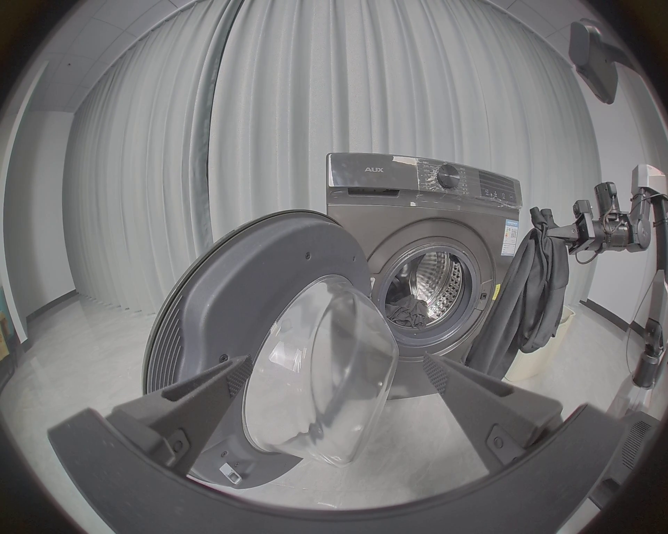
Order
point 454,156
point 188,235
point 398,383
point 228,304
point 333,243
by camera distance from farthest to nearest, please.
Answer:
point 188,235 → point 454,156 → point 398,383 → point 333,243 → point 228,304

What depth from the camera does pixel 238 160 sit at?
2.497 feet

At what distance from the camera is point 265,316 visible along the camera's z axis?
15.4 cm

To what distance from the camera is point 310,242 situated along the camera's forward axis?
0.199 metres

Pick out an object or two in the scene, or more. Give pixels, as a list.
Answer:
- dark grey textured fabric garment [529, 292]

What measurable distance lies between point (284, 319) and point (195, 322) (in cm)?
8.5

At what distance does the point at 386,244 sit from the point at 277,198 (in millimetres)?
625

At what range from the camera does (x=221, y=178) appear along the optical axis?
2.536 ft

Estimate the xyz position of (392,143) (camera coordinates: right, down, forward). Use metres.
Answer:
(0.307, -0.644, 0.807)

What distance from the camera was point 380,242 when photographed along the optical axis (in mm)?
435

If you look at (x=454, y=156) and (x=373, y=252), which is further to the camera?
(x=454, y=156)

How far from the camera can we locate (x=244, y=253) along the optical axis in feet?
0.449

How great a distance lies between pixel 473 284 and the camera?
0.458 m

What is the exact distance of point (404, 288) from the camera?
0.771 meters

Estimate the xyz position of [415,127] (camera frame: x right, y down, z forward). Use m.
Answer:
(0.403, -0.685, 0.701)

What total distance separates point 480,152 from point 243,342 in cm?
123.0

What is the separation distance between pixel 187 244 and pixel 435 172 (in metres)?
1.220

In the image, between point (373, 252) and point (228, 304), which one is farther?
point (373, 252)
